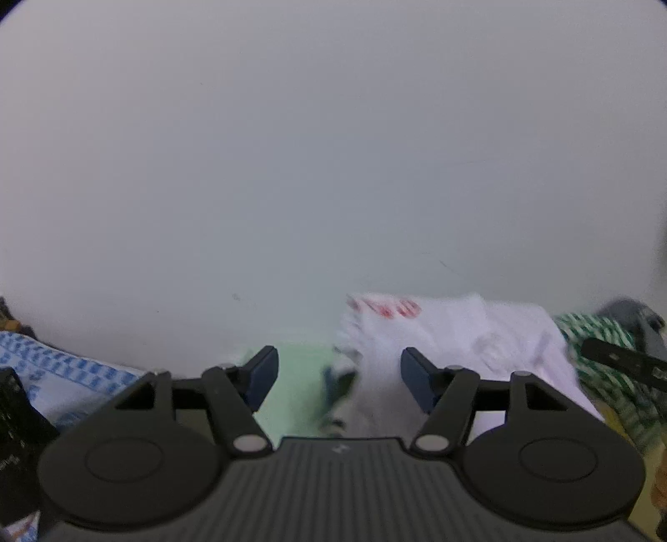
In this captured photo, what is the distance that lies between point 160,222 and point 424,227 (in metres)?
0.31

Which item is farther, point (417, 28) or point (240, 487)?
point (417, 28)

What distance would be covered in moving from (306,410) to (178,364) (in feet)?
0.79

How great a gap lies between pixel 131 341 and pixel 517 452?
513 millimetres

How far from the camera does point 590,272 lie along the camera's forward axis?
41.2cm

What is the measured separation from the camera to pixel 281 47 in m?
0.24

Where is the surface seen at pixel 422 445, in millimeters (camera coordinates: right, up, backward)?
(17, -36, -58)

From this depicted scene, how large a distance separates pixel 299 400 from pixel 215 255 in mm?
196

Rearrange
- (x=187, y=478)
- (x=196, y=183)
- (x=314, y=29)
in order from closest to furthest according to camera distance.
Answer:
1. (x=187, y=478)
2. (x=314, y=29)
3. (x=196, y=183)

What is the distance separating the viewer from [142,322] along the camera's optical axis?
383 millimetres

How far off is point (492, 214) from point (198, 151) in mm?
351

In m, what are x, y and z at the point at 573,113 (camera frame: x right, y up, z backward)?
(0.307, 0.220, -0.285)

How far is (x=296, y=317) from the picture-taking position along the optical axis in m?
0.40

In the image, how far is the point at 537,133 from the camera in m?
0.30

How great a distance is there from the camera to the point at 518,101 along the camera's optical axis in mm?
282

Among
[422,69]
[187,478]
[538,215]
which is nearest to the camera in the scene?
[187,478]

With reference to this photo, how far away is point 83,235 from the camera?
1.014 feet

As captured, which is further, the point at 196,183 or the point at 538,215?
the point at 538,215

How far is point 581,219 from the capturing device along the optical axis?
1.189 ft

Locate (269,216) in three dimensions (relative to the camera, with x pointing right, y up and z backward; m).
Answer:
(-0.081, 0.067, -0.332)

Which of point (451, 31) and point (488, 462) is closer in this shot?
point (488, 462)

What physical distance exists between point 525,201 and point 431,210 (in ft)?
0.45

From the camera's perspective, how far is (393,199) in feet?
1.10
